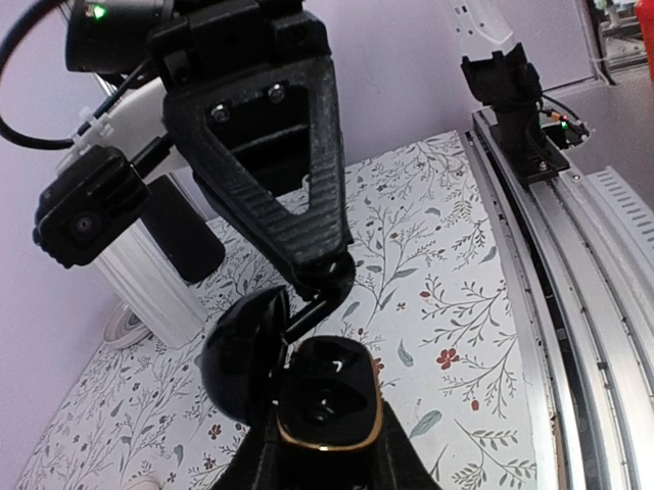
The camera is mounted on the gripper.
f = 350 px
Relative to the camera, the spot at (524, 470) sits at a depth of 6 in.
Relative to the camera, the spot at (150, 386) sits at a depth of 16 in.
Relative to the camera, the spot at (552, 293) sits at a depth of 10 in.
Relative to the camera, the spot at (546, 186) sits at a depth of 14 in.
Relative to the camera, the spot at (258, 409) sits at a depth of 3 in.
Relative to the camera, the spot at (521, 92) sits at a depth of 14 in.
